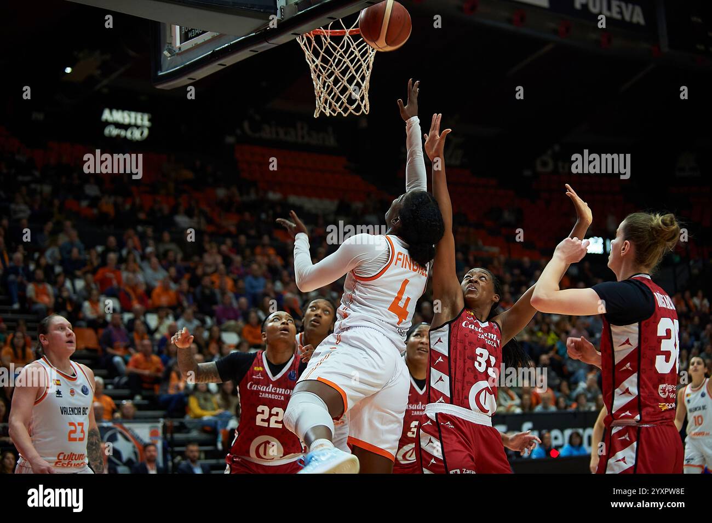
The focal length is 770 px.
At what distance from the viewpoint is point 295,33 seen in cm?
487

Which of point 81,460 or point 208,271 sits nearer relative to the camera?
point 81,460

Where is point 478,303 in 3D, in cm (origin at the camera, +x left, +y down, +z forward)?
(-72, 25, 457)

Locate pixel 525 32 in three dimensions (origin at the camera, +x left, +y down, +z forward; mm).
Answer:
(-3389, -4578, 15453)

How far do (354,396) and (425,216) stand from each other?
107 cm

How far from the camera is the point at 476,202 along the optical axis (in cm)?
2002

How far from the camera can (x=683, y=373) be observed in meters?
7.46

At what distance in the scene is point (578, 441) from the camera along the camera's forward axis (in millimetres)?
11242

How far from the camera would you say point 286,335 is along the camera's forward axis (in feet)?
17.7

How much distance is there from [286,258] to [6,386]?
24.6ft

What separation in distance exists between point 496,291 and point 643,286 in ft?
4.11

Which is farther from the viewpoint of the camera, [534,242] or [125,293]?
[534,242]

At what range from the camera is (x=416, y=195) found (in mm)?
4324

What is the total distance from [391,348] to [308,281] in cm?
57

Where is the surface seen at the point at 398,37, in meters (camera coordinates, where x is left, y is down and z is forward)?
(-0.30, -1.56, 5.39)

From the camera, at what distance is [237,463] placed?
16.9 ft

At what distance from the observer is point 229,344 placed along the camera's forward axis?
1236 cm

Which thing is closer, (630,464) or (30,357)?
(630,464)

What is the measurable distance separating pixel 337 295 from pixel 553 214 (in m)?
8.40

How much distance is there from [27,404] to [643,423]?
3.74 m

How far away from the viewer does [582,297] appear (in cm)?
338
